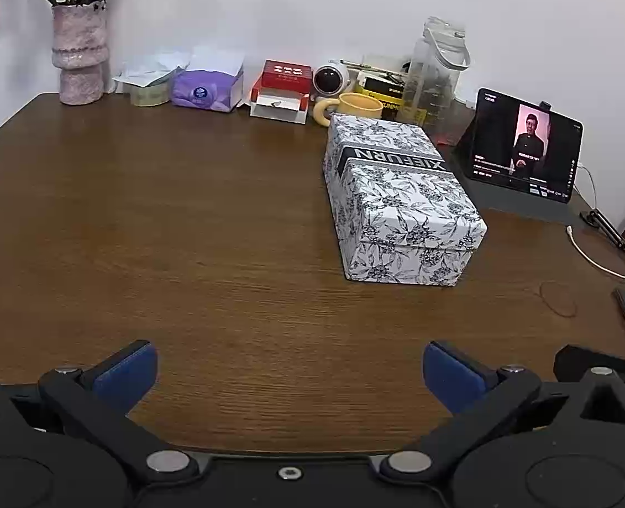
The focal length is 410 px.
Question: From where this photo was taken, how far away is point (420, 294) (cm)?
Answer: 50.3 centimetres.

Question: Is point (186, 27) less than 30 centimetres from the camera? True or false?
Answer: False.

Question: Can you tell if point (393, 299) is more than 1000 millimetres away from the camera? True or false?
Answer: False.

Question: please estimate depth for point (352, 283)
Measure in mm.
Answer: 495 millimetres.

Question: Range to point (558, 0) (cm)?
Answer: 72.5 centimetres.

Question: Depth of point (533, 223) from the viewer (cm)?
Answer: 69.7 centimetres.

